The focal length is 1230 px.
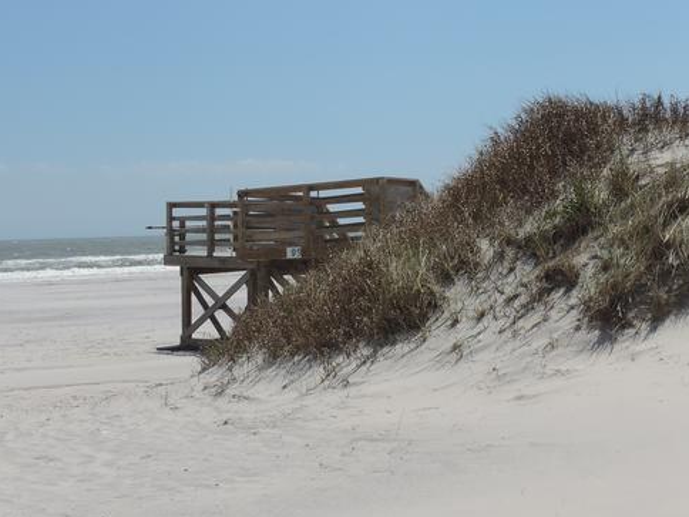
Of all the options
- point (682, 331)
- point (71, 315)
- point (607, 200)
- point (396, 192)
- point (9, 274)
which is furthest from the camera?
point (9, 274)

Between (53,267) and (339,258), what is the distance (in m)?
54.6

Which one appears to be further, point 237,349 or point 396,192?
point 396,192

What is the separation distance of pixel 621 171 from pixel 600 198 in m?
0.42

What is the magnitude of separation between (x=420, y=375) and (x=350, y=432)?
1.80 m

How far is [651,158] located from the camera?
40.2ft

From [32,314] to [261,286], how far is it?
14.6m

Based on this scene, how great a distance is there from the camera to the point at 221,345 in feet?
46.2

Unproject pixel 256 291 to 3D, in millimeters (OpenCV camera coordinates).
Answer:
(-1438, 531, 20623)

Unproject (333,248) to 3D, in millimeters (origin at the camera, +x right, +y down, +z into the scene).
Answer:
(-153, -153, 18402)

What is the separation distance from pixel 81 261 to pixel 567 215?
63.9 m

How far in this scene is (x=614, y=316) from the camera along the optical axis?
33.6 feet

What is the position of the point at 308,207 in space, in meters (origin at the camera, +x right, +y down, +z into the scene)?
(-0.57, -0.81, 19.49)

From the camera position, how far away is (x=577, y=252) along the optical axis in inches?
446

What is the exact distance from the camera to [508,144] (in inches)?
533

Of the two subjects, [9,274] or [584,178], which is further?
[9,274]

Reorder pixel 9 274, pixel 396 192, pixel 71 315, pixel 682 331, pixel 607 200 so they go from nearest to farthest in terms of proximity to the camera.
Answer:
pixel 682 331
pixel 607 200
pixel 396 192
pixel 71 315
pixel 9 274

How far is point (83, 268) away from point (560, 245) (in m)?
54.5

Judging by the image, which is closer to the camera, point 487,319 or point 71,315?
point 487,319

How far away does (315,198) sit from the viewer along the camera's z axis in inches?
760

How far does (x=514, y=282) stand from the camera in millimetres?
11629

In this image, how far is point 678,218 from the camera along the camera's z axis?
1058 centimetres

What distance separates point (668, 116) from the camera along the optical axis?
41.7 ft
